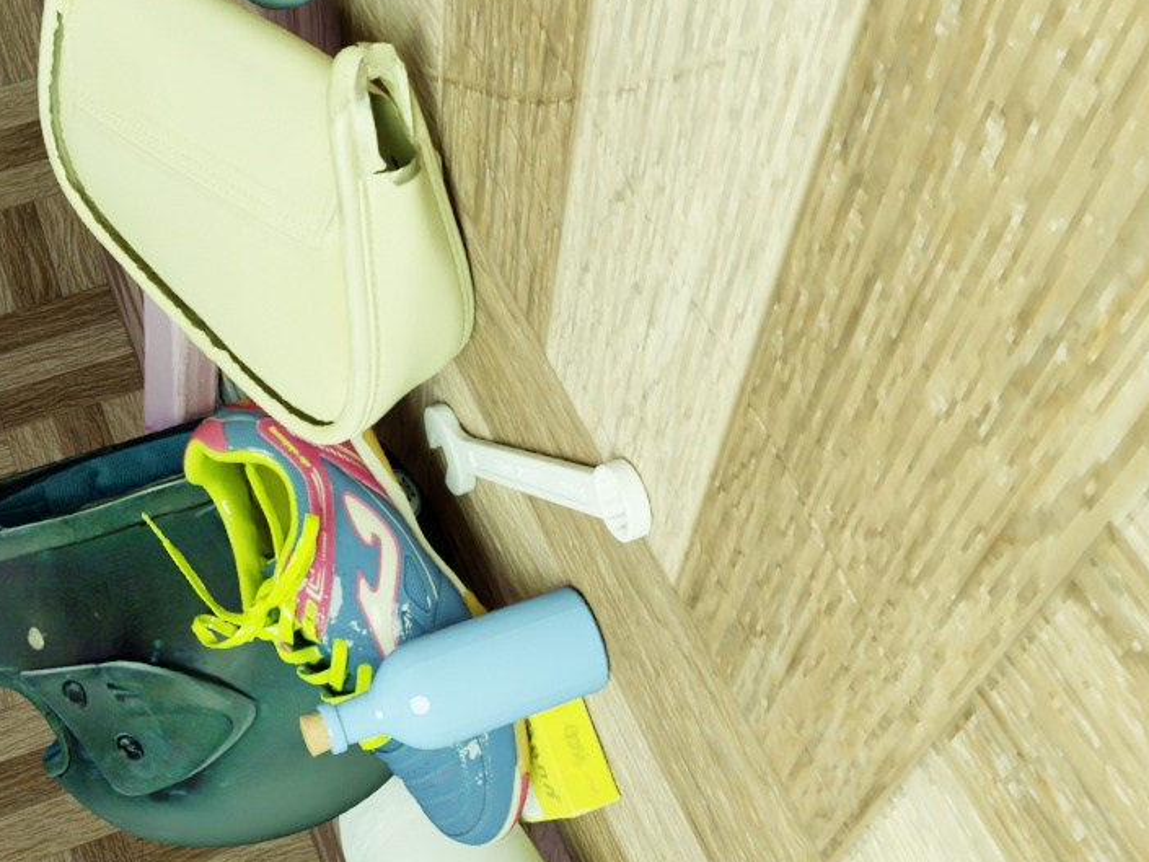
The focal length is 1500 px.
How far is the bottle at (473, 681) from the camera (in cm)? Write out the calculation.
Edge pixels: (303, 739), (599, 629)
Physical span ≈ 13.5 cm
Span in pixels = √((599 − 303)² + (739 − 629)²) = 316 px
Distance = focal length × physical span / span in pixels = 1500 × 13.5 / 316 = 64.1 cm
